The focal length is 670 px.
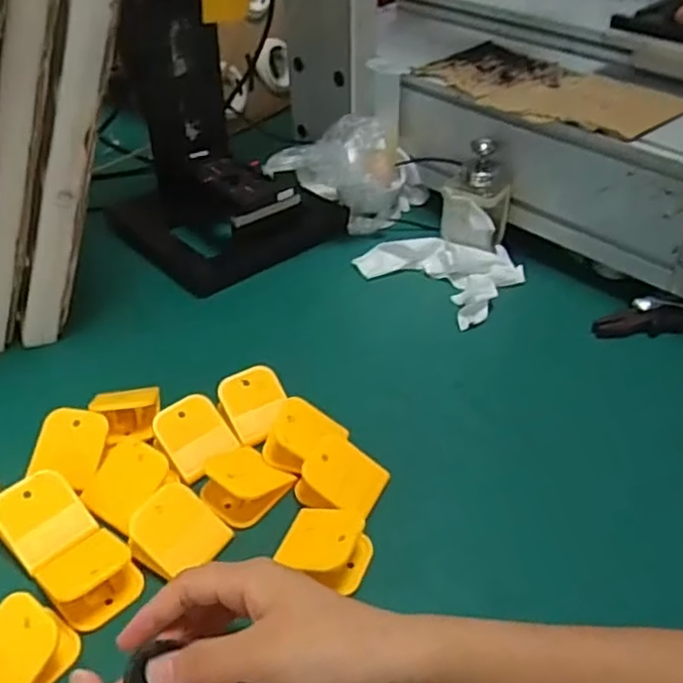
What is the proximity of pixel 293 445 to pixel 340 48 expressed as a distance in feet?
1.563

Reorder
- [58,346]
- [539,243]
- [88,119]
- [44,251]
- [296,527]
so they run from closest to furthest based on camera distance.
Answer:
[296,527]
[88,119]
[44,251]
[58,346]
[539,243]

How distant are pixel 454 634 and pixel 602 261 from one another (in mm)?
455

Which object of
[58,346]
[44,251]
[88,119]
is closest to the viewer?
[88,119]

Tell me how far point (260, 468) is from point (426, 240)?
314 mm

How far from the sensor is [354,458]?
0.466m

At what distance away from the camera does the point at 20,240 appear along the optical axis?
1.725ft

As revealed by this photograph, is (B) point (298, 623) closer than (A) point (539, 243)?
Yes

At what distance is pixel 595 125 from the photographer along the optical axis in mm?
573

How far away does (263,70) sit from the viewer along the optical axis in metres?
0.931

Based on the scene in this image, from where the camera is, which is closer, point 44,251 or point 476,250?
point 44,251

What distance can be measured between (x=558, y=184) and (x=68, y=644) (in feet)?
1.791

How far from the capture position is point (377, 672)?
0.926ft

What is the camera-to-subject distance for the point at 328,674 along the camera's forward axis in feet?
0.924

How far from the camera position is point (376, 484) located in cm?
46.1

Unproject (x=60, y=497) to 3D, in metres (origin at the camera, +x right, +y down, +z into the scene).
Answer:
(-0.183, 0.101, 0.437)

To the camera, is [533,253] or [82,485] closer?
[82,485]

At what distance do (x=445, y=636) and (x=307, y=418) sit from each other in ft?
0.708

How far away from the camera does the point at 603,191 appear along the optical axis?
0.601 meters

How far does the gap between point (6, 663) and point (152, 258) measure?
402 millimetres

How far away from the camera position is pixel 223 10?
0.666 meters

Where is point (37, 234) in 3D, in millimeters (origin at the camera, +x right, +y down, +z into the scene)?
(-238, -84, 527)

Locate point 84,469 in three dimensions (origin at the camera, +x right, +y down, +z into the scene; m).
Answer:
(-0.177, 0.088, 0.466)
